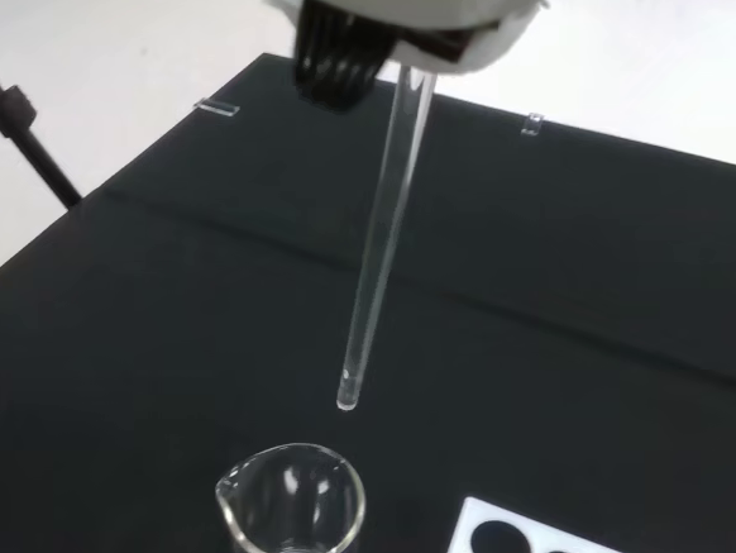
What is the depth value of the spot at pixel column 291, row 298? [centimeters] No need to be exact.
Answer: Approx. 64 cm
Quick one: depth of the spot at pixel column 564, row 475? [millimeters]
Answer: Approx. 523 mm
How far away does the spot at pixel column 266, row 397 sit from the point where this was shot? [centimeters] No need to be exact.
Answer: Approx. 56 cm
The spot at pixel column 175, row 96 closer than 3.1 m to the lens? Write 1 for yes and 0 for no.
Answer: 1
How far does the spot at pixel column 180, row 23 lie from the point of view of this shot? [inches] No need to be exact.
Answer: Approx. 59 in
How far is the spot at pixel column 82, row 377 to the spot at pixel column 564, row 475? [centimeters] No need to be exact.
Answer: Approx. 34 cm
